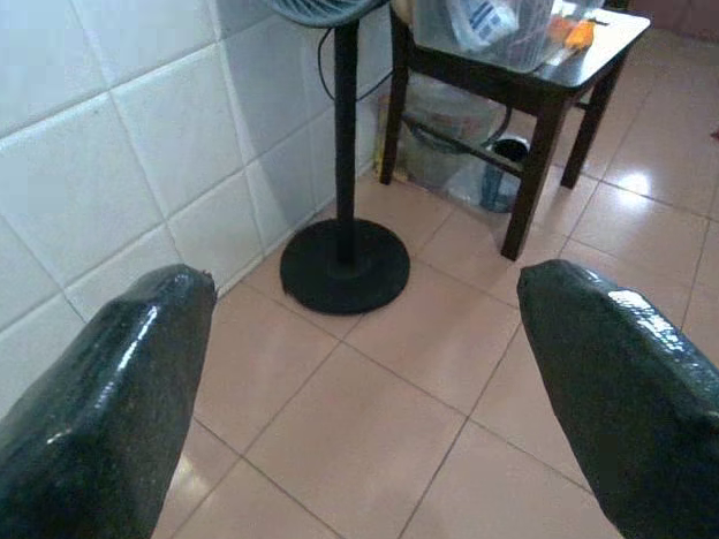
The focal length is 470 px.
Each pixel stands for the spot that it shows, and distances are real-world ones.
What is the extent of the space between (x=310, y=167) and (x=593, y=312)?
3.301 feet

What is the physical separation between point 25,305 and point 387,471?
597mm

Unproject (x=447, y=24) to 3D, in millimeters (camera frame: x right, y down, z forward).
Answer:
(156, -432, 819)

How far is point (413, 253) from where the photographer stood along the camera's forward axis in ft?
3.504

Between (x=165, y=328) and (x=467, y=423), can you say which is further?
(x=467, y=423)

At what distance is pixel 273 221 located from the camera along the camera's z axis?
1.027m

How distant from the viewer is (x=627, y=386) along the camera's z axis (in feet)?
0.222

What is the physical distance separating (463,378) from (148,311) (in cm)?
85.1

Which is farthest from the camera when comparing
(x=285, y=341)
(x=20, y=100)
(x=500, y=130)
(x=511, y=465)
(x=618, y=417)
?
(x=500, y=130)

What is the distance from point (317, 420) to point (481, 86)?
669 millimetres

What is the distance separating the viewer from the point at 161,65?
0.653 meters

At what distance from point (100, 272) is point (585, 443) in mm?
782

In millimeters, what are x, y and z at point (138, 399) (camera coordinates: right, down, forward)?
(-31, 18, 66)

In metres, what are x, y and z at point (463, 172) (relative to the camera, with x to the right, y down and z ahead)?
(0.252, -0.235, 1.127)

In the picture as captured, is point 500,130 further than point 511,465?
Yes

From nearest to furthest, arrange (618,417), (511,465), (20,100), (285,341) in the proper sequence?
1. (618,417)
2. (20,100)
3. (511,465)
4. (285,341)

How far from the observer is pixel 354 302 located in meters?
0.954

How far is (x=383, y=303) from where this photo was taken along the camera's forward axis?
0.959 metres

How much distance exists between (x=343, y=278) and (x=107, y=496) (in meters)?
0.933

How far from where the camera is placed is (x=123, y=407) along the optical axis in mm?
63

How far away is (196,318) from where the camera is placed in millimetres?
92

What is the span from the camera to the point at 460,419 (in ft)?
2.710

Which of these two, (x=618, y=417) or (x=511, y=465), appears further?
(x=511, y=465)
